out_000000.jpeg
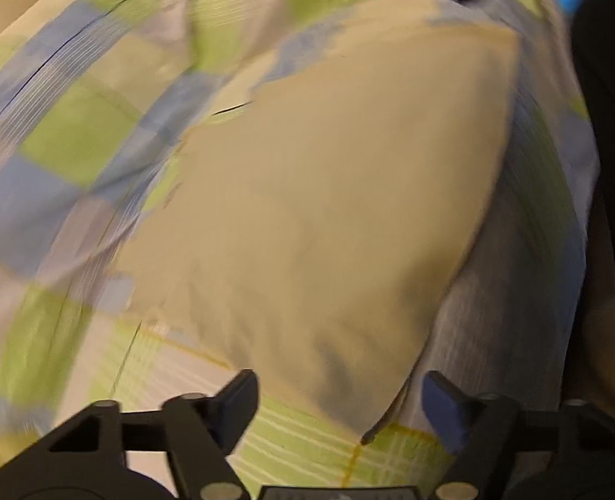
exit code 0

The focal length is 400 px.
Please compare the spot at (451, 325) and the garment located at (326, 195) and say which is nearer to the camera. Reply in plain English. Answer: The spot at (451, 325) and the garment located at (326, 195) differ in depth, and the closer of them is the spot at (451, 325).
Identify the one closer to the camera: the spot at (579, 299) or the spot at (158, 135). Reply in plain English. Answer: Of the spot at (158, 135) and the spot at (579, 299), the one nearer the lens is the spot at (579, 299).
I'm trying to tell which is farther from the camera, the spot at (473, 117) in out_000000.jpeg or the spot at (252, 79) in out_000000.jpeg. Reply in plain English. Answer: Between the spot at (473, 117) in out_000000.jpeg and the spot at (252, 79) in out_000000.jpeg, the object deeper in the scene is the spot at (252, 79) in out_000000.jpeg.
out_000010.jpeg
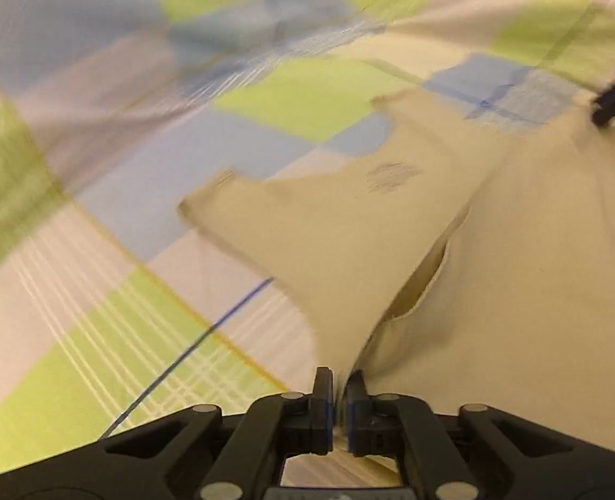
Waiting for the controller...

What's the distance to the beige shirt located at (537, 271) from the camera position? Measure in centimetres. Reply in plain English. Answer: From the viewpoint of this photo, the beige shirt located at (537, 271) is 20.1 cm away.
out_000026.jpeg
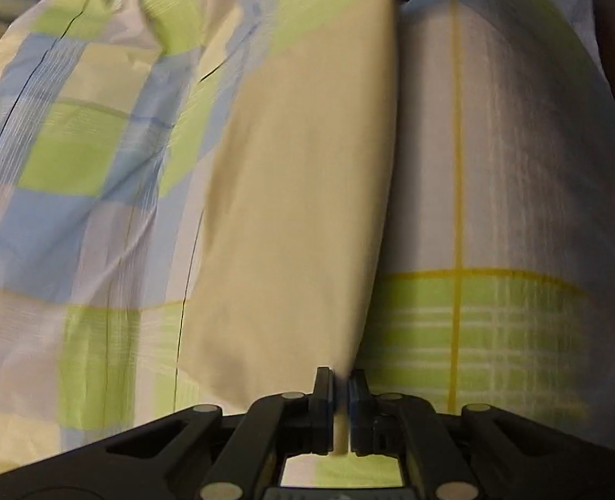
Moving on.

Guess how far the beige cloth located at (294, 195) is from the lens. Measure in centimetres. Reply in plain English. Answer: The camera sees the beige cloth located at (294, 195) at a depth of 20.7 cm.
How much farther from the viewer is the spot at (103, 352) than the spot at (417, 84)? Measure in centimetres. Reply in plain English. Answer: Along the optical axis, the spot at (103, 352) is offset behind the spot at (417, 84) by 29.1 cm.
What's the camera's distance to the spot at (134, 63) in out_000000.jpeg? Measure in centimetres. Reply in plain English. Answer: The camera is separated from the spot at (134, 63) in out_000000.jpeg by 62.0 cm.
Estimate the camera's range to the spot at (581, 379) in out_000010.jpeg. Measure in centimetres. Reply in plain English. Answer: The distance from the camera to the spot at (581, 379) in out_000010.jpeg is 15.6 cm.
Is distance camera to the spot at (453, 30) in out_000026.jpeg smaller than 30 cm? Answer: yes
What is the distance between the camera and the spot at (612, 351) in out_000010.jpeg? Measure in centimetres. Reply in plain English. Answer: From where the picture was taken, the spot at (612, 351) in out_000010.jpeg is about 16.3 cm away.
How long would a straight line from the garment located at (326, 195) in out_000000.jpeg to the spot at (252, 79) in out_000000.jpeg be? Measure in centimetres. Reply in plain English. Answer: The vector from the garment located at (326, 195) in out_000000.jpeg to the spot at (252, 79) in out_000000.jpeg has a length of 38.5 cm.
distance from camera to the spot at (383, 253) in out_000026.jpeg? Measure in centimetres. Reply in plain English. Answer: Relative to the camera, the spot at (383, 253) in out_000026.jpeg sits at a depth of 17.2 cm.
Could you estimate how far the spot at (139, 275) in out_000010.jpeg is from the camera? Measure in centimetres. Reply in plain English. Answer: The spot at (139, 275) in out_000010.jpeg has a depth from the camera of 23.3 cm.
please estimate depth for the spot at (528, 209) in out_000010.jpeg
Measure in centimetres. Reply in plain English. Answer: The spot at (528, 209) in out_000010.jpeg appears at a camera distance of 23.7 cm.
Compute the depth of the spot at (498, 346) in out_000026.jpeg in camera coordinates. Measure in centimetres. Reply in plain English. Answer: Along the camera's viewing axis, the spot at (498, 346) in out_000026.jpeg is 13.4 cm out.
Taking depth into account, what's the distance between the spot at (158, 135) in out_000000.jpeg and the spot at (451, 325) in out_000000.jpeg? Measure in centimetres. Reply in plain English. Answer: The estimated distance from the spot at (451, 325) in out_000000.jpeg to the spot at (158, 135) in out_000000.jpeg is 60.0 cm.
